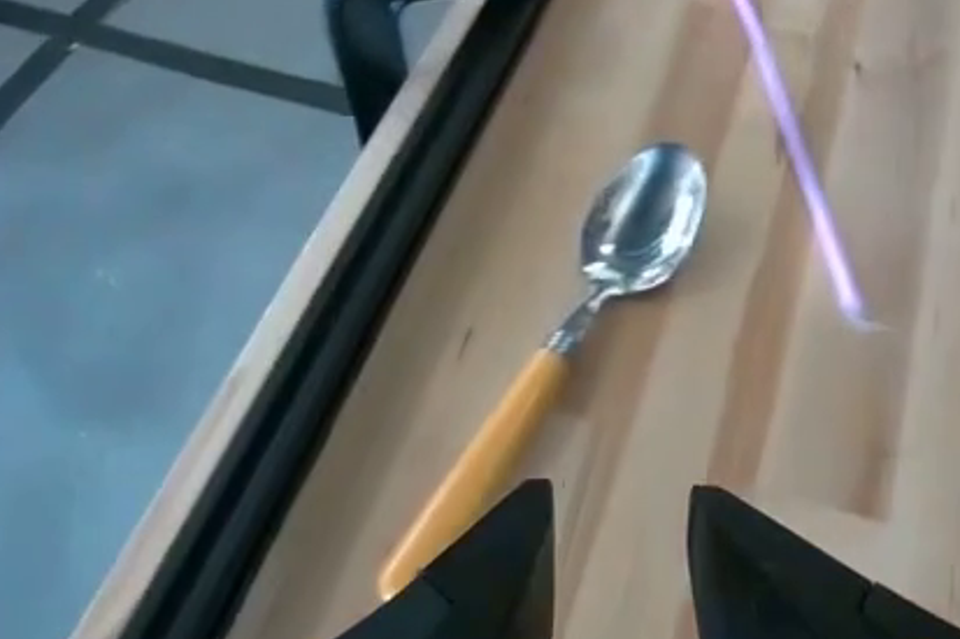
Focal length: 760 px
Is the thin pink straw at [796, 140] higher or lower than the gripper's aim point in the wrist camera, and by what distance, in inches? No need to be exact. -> up by 2 inches
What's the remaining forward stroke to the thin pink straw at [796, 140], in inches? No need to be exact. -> approximately 9 inches
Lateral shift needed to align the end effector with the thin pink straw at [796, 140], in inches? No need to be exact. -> right by 3 inches
